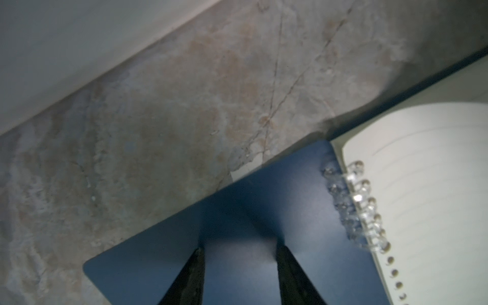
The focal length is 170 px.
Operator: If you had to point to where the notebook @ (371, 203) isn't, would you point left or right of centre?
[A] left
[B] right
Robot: [A] left
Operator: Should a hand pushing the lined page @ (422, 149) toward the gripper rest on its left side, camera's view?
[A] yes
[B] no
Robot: [B] no
